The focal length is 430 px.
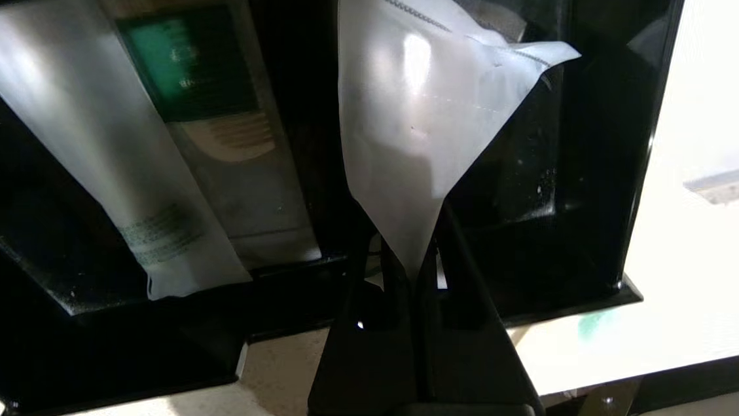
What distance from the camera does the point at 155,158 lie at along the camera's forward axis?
13.2 cm

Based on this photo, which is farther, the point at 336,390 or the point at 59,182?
the point at 59,182

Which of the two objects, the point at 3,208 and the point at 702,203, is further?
the point at 702,203

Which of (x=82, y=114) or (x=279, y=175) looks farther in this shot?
(x=279, y=175)

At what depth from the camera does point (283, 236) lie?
161mm

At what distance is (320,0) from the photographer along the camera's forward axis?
4.51 inches

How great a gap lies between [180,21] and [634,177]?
0.133 meters

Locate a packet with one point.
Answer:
[421, 109]

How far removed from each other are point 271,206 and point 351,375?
89 millimetres

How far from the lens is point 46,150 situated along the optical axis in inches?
5.38

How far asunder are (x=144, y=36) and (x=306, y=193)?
6.7cm

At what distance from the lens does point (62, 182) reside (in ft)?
0.471

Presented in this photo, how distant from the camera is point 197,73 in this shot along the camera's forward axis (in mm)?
122

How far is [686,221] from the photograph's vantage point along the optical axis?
0.613ft

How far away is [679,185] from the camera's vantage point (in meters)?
0.178

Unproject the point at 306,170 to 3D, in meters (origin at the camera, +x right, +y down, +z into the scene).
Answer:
(-0.021, -0.013, 0.145)

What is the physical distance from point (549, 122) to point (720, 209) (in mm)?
103

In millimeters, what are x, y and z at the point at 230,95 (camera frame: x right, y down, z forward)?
(-41, -33, 126)
